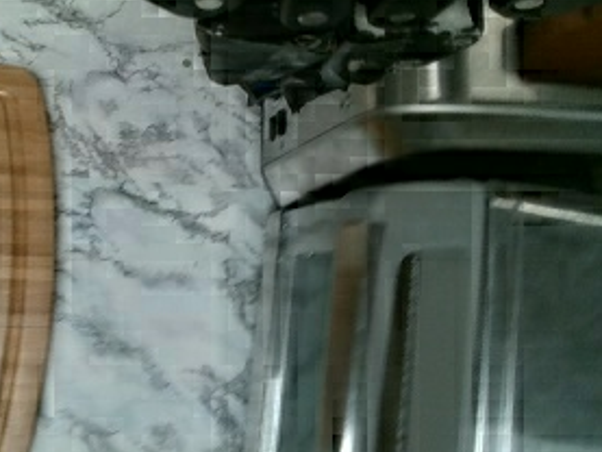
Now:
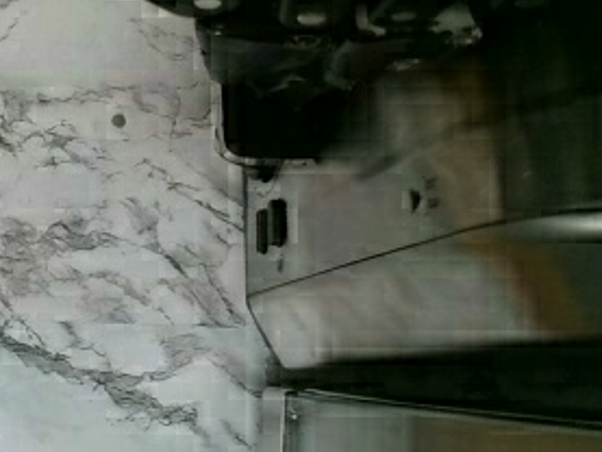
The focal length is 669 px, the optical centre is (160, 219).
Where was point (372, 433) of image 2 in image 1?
[322, 215]
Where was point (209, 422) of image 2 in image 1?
[236, 241]
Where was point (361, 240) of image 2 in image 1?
[320, 126]
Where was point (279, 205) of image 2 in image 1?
[282, 113]
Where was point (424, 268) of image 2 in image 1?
[344, 136]
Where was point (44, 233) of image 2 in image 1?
[144, 131]
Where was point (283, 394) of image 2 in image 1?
[281, 212]
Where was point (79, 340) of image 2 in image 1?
[164, 193]
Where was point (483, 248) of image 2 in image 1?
[365, 125]
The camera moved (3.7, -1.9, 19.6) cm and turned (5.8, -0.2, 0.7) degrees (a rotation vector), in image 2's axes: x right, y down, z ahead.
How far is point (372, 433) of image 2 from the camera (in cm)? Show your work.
Same point in image 1: (322, 215)
Lens distortion: small
Without the rotation = (322, 215) rotated by (-5.8, 0.2, -0.7) degrees = (326, 281)
Parallax in y = 281 - 433 = -152 px
Pixels from centre = 281 - 219 = 62 px
Depth = (focal length × move down - pixels from centre × move ahead) / parallax = (669 × (-1.9) - 62 × 19.6) / (-152) = (-1271.1 - 1215.2) / (-152) = -2486.3 / (-152) = 16.4 cm
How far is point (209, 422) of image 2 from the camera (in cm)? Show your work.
Same point in image 1: (236, 241)
Lens distortion: small
Without the rotation = (236, 241) rotated by (-5.8, 0.2, -0.7) degrees = (240, 308)
Parallax in y = 308 - 422 = -114 px
Pixels from centre = 308 - 219 = 89 px
Depth = (focal length × move down - pixels from centre × move ahead) / parallax = (669 × (-1.9) - 89 × 19.6) / (-114) = (-1271.1 - 1744.4) / (-114) = -3015.5 / (-114) = 26.5 cm
